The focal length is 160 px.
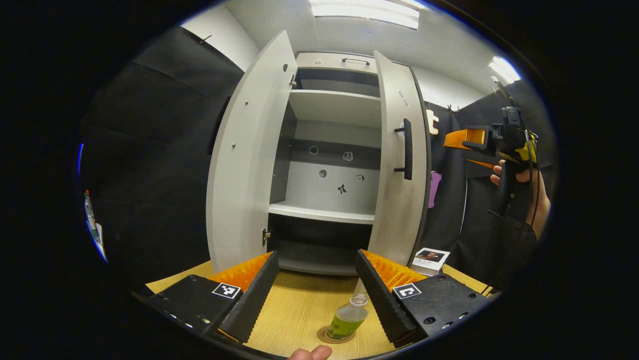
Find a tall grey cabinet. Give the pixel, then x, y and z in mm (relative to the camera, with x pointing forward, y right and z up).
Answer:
(329, 165), at (698, 29, 88)

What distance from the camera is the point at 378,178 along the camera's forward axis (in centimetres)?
69.5

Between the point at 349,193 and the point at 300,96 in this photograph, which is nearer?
the point at 300,96

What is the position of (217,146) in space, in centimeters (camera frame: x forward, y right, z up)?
(18.3, -14.5, 5.7)

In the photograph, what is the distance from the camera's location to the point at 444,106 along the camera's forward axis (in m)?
0.97

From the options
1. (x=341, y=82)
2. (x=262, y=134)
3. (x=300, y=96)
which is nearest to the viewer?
(x=262, y=134)

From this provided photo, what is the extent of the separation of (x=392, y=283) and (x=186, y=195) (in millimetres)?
1013

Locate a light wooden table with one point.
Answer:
(299, 310)

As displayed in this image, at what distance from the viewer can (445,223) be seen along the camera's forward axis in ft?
3.06

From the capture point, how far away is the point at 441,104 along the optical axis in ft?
3.19

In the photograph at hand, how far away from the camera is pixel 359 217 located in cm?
45.2

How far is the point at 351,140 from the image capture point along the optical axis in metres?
0.69

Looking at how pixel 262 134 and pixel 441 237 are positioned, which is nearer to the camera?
pixel 262 134

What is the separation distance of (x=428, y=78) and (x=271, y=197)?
1.81 m

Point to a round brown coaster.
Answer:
(324, 336)

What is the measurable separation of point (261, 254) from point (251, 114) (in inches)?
15.36

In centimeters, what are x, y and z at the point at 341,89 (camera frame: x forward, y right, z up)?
(61.2, 8.4, 47.6)

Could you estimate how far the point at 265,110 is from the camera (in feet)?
1.04

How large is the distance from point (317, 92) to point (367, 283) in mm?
563

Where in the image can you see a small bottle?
[347,320]

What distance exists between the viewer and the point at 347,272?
1.408ft
